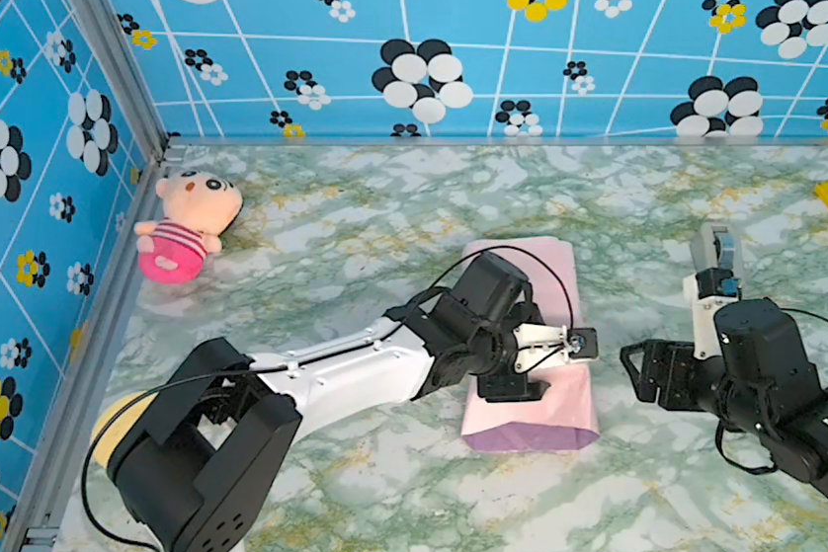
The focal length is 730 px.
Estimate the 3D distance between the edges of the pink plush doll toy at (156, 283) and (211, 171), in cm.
17.5
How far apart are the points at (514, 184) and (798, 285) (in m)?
0.445
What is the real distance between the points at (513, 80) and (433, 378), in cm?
64.7
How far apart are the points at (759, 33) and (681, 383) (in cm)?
63.1
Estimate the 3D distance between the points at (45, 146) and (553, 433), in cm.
77.2
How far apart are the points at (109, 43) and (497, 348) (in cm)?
75.3
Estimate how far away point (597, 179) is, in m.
1.183
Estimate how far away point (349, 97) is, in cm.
121.1
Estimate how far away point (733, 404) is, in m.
0.673
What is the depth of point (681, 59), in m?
1.144
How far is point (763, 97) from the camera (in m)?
1.211
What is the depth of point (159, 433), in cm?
48.9
